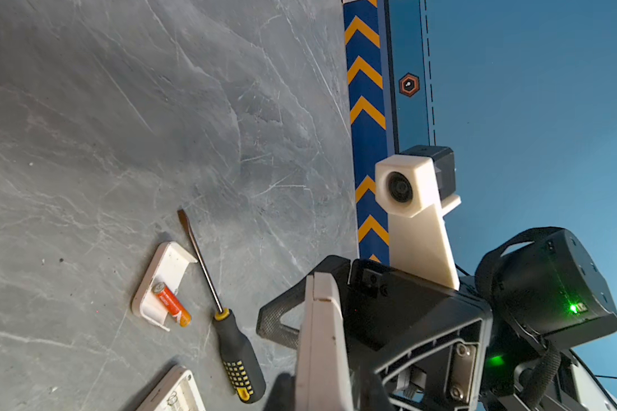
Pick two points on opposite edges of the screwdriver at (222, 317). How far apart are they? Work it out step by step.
Actual size ≈ 18.7 cm
Edges: (179, 209), (256, 401)
Size in the image = sqrt((256 - 179)^2 + (401 - 209)^2) = 207 px
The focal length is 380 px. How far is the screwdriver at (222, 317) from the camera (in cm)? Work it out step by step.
Depth = focal length * actual size / size in the image = 380 * 18.7 / 207 = 34.3 cm
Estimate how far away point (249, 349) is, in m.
0.36
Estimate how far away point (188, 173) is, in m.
0.33
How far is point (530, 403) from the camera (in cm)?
27.5
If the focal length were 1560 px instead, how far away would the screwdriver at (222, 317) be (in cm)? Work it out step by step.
Depth = focal length * actual size / size in the image = 1560 * 18.7 / 207 = 140.9 cm
